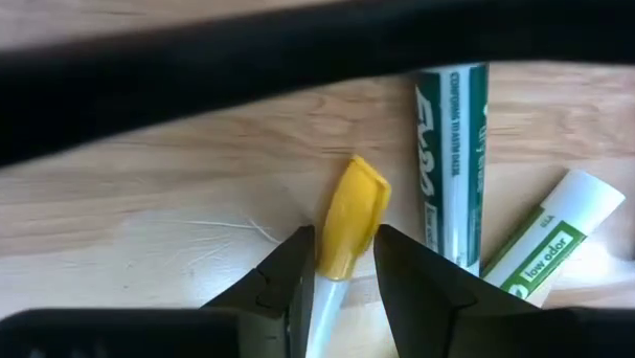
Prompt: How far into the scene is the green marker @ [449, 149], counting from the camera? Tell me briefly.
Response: Close to 8.9 centimeters.

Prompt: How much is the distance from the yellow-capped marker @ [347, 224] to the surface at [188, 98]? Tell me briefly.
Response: Just about 5.4 centimeters.

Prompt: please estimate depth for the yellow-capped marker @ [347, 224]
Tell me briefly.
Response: Estimated at 10.0 centimeters.

